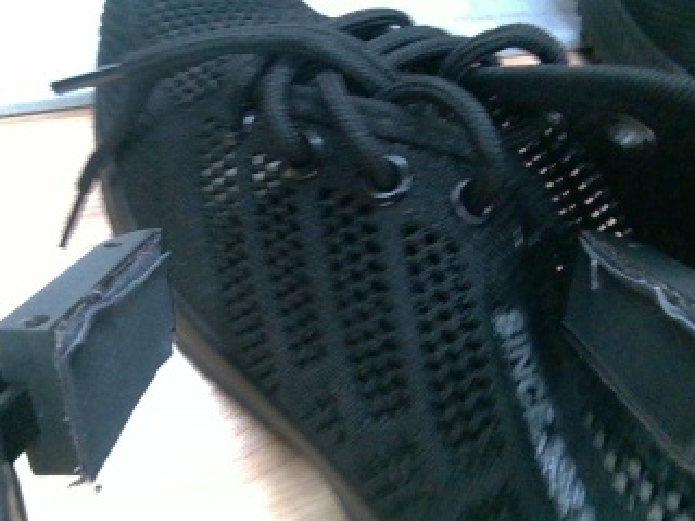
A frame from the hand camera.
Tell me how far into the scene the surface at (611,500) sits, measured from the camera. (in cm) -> 8.1 centimeters.
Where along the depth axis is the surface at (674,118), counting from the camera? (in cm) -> 7.9 centimeters.
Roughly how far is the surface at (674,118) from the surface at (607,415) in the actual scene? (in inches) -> 2.1 inches.
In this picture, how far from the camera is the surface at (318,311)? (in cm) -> 10.6 centimeters.
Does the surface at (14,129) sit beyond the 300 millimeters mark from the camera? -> No.
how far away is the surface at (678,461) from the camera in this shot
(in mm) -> 67 millimeters.
